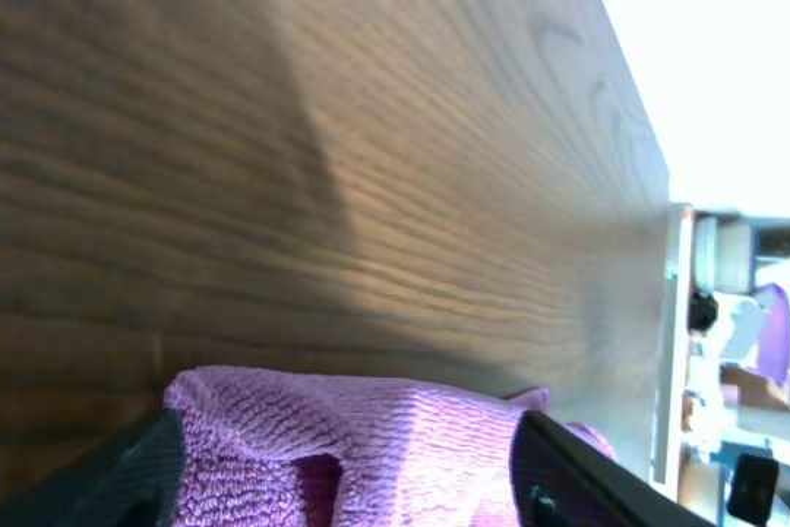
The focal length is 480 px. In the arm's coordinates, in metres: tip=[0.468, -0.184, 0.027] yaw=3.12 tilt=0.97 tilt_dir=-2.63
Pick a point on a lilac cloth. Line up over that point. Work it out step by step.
Lilac cloth: at (321, 451)
Going straight down, the gripper lands at: (269, 410)
Error right in the image ≈ 0.012 m
Error up in the image ≈ -0.013 m
Image right, in the arm's axes = (cos(yaw), sin(yaw)) = (cos(3.12), sin(3.12)) = (-1.000, 0.022)
Image up, in the arm's axes = (-sin(yaw), cos(yaw)) = (-0.022, -1.000)
Move = error right * image right + error up * image up = 0.012 * (-1.000, 0.022) + (-0.013) * (-0.022, -1.000) = (-0.012, 0.013) m
Goal = tip + move = (0.468, -0.184) + (-0.012, 0.013) = (0.456, -0.171) m
Length of the move = sqrt((-0.012)^2 + 0.013^2) = 0.018 m
Lined up already (within 0.02 m)? 0.018 < 0.02, so yes
